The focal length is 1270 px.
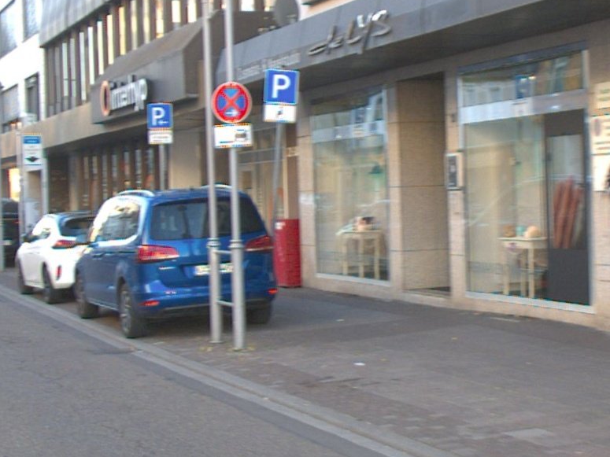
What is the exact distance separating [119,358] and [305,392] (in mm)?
3640

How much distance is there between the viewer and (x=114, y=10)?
34231 mm

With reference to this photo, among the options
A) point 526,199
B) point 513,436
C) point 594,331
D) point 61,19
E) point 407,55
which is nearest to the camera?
point 513,436

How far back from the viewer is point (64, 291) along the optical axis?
2124 centimetres

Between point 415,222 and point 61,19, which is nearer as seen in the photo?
point 415,222

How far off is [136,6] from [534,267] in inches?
704

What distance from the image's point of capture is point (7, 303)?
69.1ft

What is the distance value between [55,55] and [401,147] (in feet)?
89.0

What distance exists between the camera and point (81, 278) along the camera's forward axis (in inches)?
737

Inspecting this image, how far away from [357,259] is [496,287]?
590 cm

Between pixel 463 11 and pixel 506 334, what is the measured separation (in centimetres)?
321

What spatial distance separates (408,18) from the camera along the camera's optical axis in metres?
14.2

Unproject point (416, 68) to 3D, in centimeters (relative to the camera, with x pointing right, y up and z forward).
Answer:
(153, 209, 1728)

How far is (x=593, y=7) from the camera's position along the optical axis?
513 inches

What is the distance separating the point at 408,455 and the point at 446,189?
410 inches

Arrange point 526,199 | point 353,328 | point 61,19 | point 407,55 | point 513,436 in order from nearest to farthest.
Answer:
point 513,436, point 353,328, point 526,199, point 407,55, point 61,19

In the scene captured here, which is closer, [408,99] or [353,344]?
[353,344]

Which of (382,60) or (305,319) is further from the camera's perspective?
(382,60)

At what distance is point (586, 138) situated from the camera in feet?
44.5

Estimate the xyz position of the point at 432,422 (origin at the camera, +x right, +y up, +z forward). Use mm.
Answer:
(889, -1285, 8825)

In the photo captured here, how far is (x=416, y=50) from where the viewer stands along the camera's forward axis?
17.4 meters

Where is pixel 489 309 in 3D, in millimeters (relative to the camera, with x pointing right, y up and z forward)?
(2224, -933, 15257)

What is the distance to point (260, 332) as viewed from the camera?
1475 centimetres
